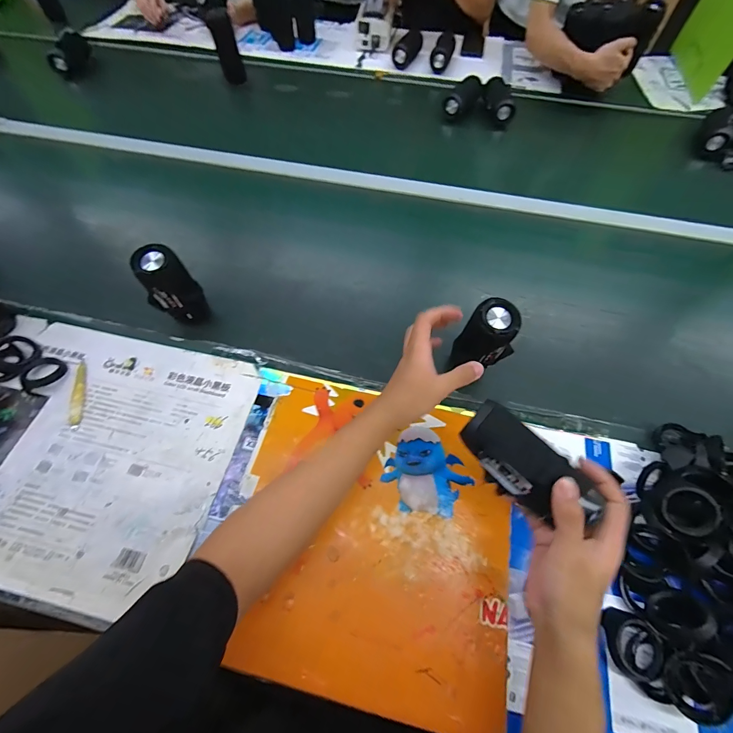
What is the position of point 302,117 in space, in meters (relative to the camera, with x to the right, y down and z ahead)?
(-0.225, -0.871, 1.190)

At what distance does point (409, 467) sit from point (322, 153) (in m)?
1.23

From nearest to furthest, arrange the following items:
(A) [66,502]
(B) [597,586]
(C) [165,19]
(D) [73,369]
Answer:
(B) [597,586]
(A) [66,502]
(D) [73,369]
(C) [165,19]

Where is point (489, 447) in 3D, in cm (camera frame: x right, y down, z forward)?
(13.7, 9.0, 37.7)

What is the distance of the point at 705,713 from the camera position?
0.35 metres

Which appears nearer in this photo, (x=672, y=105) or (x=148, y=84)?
(x=672, y=105)

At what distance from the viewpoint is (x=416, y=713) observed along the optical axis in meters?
0.38

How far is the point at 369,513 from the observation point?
0.47 metres

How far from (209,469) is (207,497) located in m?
0.04

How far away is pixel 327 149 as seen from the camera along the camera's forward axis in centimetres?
125.1

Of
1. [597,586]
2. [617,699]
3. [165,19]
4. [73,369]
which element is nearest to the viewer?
[597,586]

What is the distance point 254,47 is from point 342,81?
1.233 feet

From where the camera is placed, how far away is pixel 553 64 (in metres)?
1.02

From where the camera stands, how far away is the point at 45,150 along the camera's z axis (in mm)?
803

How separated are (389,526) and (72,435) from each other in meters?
0.49

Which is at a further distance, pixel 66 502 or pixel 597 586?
pixel 66 502

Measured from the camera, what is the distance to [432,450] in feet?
1.67

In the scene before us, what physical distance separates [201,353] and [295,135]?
103.8 cm

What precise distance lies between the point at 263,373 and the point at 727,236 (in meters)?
1.05

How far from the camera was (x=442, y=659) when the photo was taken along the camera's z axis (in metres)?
0.40

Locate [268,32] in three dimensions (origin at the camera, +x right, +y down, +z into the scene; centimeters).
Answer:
(-34.9, -119.1, 121.4)

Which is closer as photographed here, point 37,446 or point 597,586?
point 597,586

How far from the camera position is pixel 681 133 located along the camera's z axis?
0.98m
